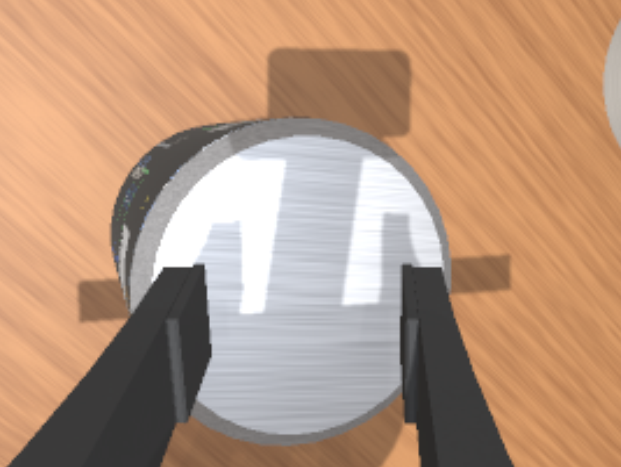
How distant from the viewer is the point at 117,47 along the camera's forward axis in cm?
25.9

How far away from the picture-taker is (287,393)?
0.17m

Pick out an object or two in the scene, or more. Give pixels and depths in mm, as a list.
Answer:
- can (284, 266): 169 mm

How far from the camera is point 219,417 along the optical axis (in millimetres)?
169

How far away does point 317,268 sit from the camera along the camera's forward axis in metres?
0.17

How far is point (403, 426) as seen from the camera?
0.30 m

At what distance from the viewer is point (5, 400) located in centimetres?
26.3
